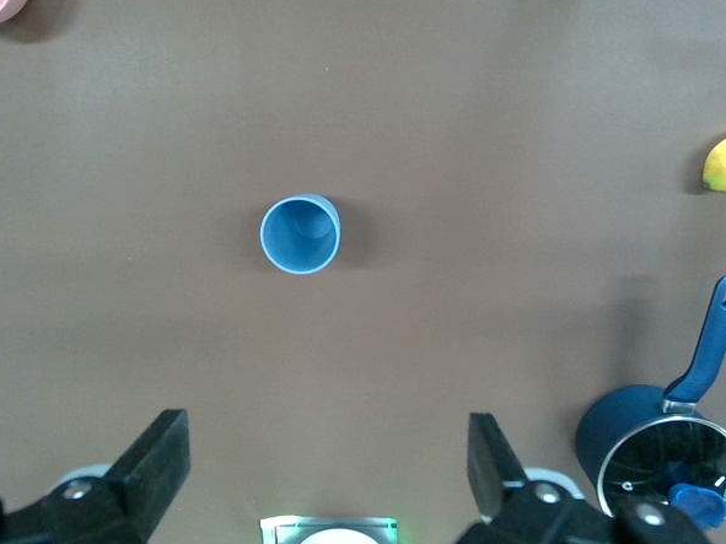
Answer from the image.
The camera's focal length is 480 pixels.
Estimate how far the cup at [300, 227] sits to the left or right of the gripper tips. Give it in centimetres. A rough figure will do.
6 centimeters to the left
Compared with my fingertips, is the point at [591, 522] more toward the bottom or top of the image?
bottom
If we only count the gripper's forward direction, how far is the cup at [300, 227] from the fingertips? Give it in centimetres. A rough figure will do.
approx. 42 centimeters
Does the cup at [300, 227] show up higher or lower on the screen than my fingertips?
higher
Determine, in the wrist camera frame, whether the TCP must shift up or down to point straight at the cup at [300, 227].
up
